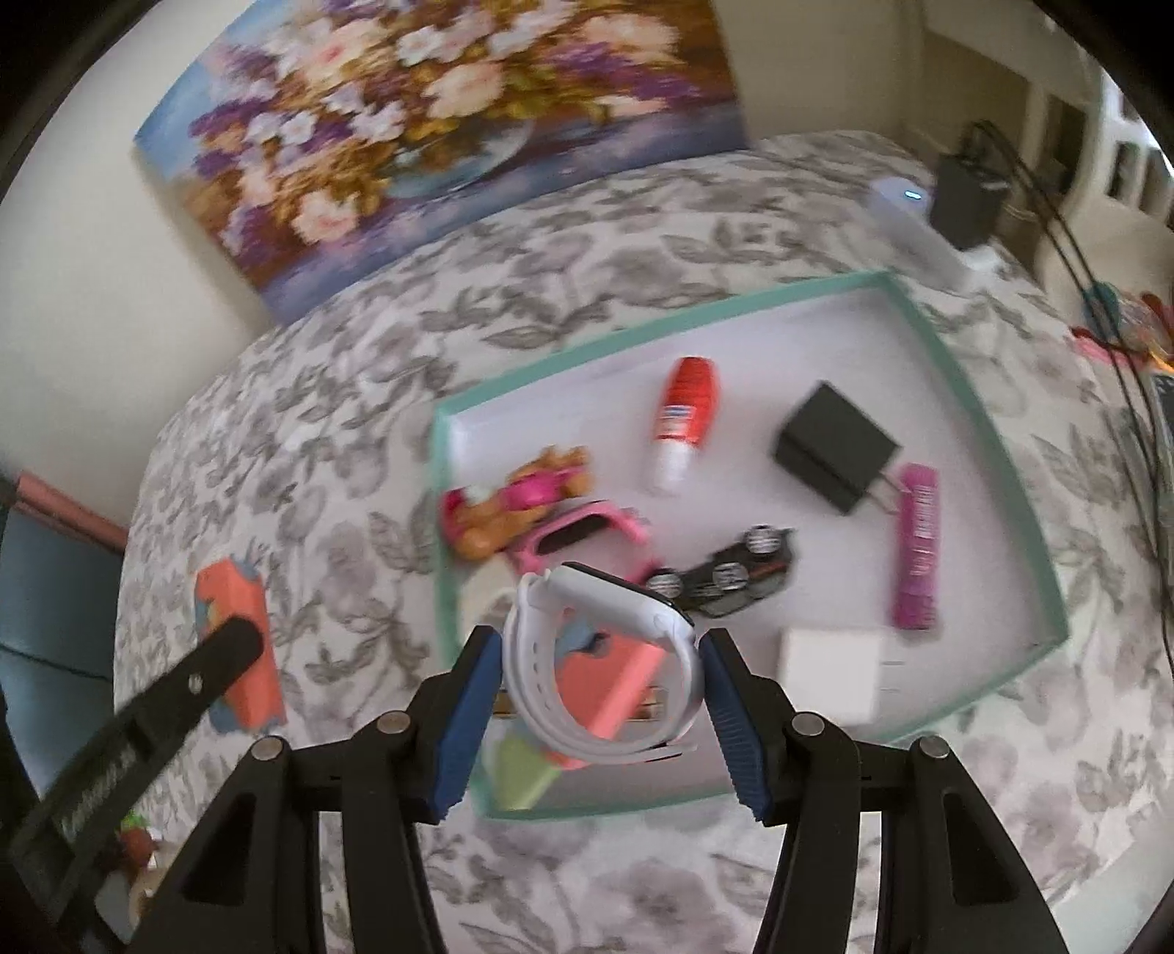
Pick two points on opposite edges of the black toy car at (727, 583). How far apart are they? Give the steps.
Actual span ~ 2.5 cm
Opposite edges: (715, 553), (739, 609)
Span in pixels = sqrt((739 - 715)**2 + (609 - 553)**2) = 61 px
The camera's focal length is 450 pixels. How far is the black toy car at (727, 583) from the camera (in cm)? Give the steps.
Distance = focal length * actual span / span in pixels = 450 * 2.5 / 61 = 18.4 cm
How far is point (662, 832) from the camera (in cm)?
17.0
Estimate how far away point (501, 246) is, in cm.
35.0
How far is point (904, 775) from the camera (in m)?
0.061
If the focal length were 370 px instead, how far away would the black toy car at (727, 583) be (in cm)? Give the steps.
Distance = focal length * actual span / span in pixels = 370 * 2.5 / 61 = 15.2 cm
